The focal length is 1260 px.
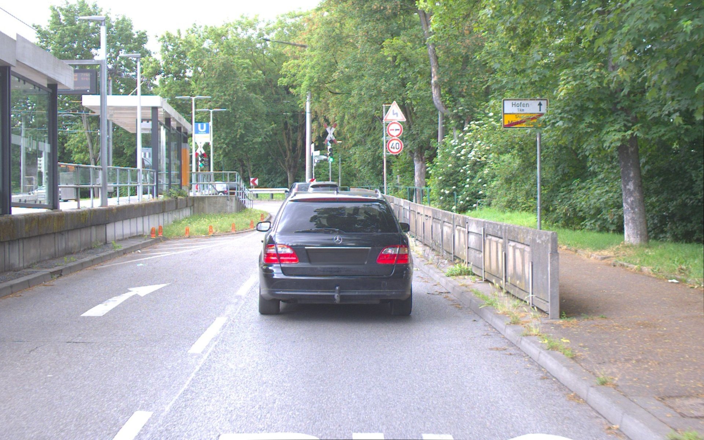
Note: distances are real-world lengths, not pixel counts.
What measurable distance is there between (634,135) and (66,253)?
10113 mm

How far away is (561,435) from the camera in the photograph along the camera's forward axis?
26.0ft

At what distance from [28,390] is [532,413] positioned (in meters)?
3.74

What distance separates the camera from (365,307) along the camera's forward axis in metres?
13.5

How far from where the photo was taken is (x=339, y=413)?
337 inches

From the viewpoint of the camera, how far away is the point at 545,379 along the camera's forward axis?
404 inches

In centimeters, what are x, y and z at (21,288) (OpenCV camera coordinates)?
(-440, 97, 1684)

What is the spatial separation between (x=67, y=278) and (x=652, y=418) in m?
13.4

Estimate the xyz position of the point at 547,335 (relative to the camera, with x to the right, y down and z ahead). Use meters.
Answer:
(1.87, 1.13, 11.87)

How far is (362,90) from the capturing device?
239 ft

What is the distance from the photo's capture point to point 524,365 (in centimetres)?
1099

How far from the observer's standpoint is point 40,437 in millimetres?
7688

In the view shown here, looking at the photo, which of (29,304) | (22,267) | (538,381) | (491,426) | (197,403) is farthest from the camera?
(22,267)

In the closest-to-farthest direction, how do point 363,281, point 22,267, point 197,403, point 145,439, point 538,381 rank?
1. point 145,439
2. point 197,403
3. point 538,381
4. point 363,281
5. point 22,267

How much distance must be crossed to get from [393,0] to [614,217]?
21.2m

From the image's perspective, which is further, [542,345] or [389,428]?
[542,345]

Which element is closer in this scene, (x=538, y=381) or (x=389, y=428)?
(x=389, y=428)

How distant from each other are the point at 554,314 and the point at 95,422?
259 inches

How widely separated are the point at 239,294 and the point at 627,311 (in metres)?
5.97

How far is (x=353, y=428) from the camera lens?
8154 mm

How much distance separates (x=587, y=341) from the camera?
38.3 ft

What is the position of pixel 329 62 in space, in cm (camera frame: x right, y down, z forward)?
(-111, -824, 6783)
